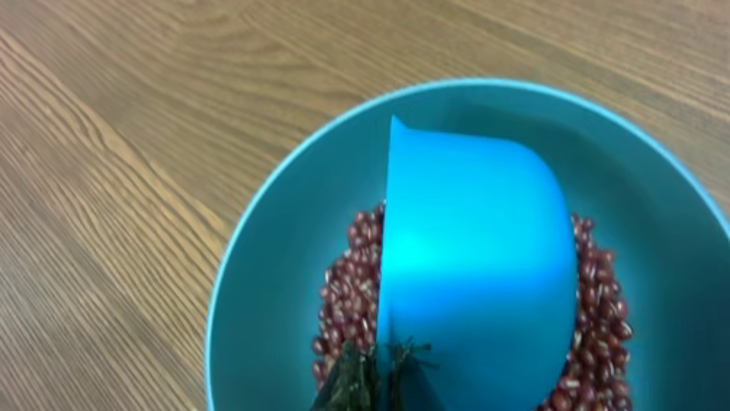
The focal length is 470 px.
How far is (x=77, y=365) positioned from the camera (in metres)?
0.291

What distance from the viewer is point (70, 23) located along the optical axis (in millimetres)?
417

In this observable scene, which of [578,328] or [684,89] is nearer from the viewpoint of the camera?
[578,328]

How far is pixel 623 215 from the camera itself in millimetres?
171

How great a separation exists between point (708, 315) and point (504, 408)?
81 millimetres

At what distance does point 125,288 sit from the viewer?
0.302 m

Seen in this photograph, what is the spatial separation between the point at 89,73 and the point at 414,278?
0.390 metres

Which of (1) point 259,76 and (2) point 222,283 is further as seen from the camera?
(1) point 259,76

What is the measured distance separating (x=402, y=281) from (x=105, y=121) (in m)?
0.342

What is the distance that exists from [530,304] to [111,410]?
0.882ft

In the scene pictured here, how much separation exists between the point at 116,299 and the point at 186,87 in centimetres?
15.6

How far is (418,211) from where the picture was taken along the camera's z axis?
10.1 centimetres

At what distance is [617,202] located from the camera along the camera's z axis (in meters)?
0.170

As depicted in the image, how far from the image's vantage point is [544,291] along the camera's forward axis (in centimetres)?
9.9

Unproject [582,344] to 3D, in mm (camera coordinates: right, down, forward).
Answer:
(83, 53, 174)

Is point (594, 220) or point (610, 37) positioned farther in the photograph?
point (610, 37)

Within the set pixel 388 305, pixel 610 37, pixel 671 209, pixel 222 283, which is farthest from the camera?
pixel 610 37

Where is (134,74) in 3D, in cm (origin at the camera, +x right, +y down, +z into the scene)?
(-17.8, -10.1, 37.2)

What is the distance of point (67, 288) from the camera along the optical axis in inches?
12.37

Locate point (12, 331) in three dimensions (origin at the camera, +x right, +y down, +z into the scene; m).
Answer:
(-0.227, 0.082, 0.314)

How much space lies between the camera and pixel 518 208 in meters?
0.104

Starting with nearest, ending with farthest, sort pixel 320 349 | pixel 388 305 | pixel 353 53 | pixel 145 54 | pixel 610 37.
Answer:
pixel 388 305 < pixel 320 349 < pixel 610 37 < pixel 353 53 < pixel 145 54

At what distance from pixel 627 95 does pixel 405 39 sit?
14.3cm
